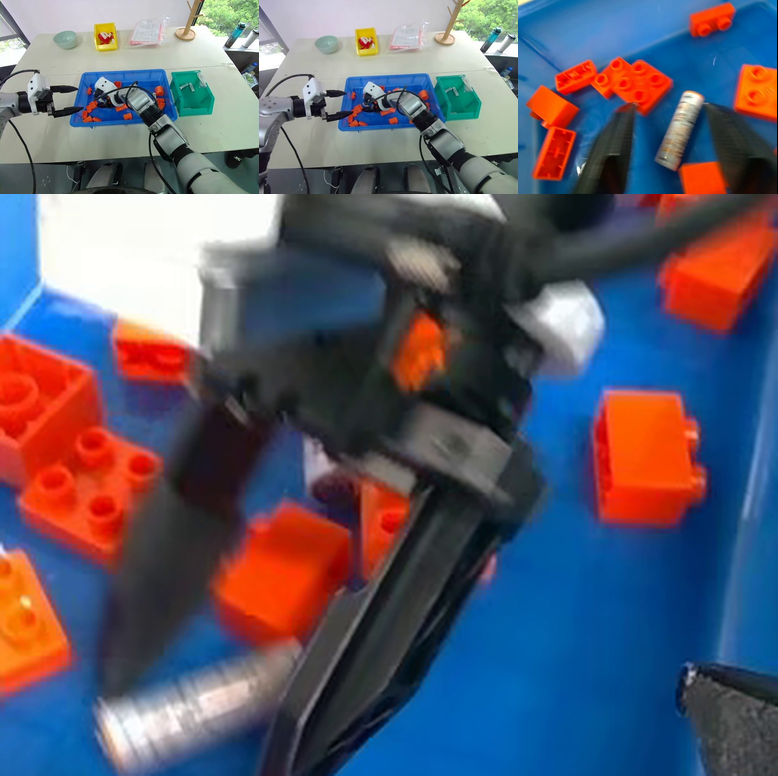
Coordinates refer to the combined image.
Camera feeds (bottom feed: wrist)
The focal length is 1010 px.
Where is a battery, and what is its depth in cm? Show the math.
Location: (193, 705)
Endpoints: (192, 675), (215, 743)
Apparent span = √((215 − 192)² + (743 − 675)²) = 72 px
Real span ≈ 1.6 cm
Distance from the camera = focal length × real span / apparent span = 1010 × 1.6 / 72 = 22.4 cm
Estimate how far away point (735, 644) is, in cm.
21.5
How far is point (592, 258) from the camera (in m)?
0.141
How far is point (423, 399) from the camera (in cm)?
17.3
